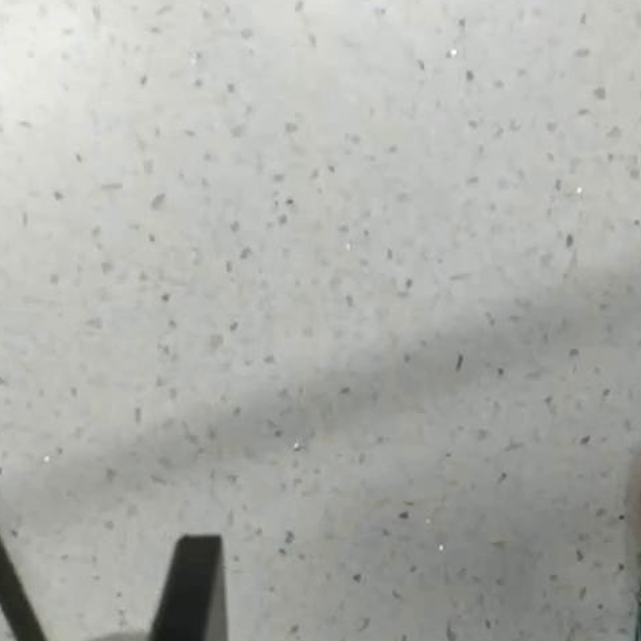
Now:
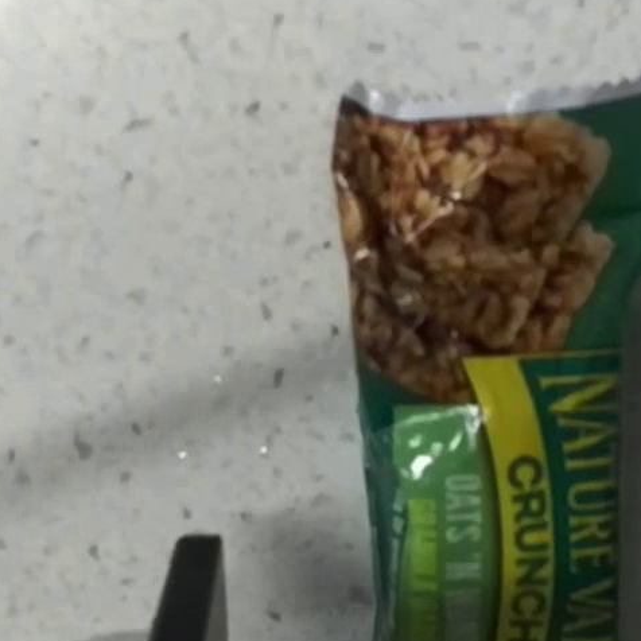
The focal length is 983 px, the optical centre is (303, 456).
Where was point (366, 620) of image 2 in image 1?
out of view
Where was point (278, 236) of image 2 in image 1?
[592, 512]
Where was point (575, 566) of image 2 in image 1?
out of view
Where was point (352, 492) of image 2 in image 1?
out of view
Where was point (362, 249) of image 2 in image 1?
out of view
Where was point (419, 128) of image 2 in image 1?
out of view
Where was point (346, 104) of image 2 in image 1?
out of view
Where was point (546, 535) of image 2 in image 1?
out of view
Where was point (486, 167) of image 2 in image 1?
out of view
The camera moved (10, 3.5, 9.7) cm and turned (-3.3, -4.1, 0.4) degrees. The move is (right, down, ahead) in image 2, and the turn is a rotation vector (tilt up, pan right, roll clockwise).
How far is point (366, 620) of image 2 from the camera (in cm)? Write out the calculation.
Same point in image 1: out of view, so can't triangulate
Depth by eye ≈ 18.1 cm
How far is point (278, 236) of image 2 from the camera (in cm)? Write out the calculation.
Same point in image 1: (592, 512)
Lens distortion: small
Without the rotation = (592, 512) rotated by (3.3, 4.1, -0.4) degrees = (670, 454)
Shift in x = 670 - 278 = 392 px
Pixels from centre = 670 - 303 = 367 px
Depth = (focal length * move right - pixels from centre * move ahead) / shift = (983 * 10 - 367 * 9.7) / 392 = (9830 - 3559.9) / 392 = 6270.1 / 392 = 16.0 cm
